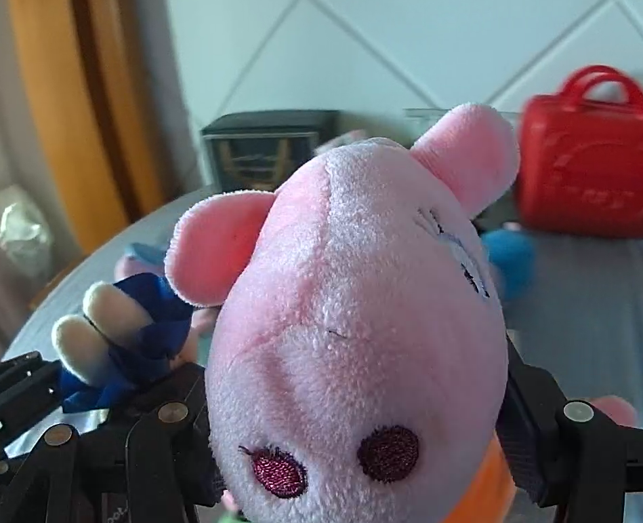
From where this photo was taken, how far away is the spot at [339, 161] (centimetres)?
9.1 centimetres
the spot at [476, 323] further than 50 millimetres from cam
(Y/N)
Y
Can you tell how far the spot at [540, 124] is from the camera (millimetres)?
566 millimetres
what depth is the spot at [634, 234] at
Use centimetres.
58.7 centimetres
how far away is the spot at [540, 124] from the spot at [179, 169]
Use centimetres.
88.4 centimetres
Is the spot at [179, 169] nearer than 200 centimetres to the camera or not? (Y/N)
Y
